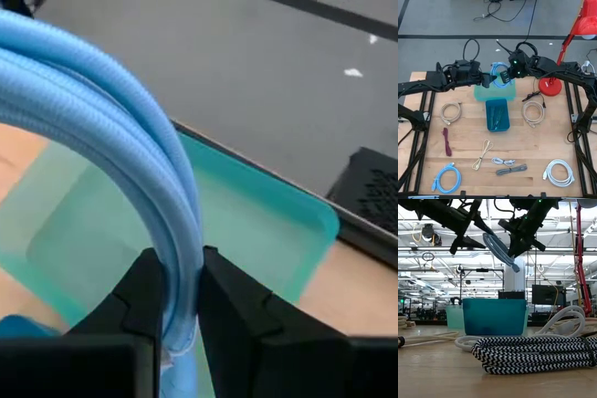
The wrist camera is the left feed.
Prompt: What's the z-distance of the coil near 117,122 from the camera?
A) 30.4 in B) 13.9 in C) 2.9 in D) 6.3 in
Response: C) 2.9 in

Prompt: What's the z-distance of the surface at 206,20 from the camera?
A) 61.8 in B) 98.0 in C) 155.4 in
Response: A) 61.8 in

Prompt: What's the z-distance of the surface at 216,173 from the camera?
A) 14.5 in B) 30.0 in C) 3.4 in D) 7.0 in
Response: A) 14.5 in

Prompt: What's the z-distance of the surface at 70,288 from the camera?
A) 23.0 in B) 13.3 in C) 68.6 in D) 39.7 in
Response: B) 13.3 in

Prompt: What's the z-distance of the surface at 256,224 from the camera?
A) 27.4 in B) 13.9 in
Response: B) 13.9 in

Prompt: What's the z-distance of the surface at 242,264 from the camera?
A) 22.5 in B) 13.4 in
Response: B) 13.4 in

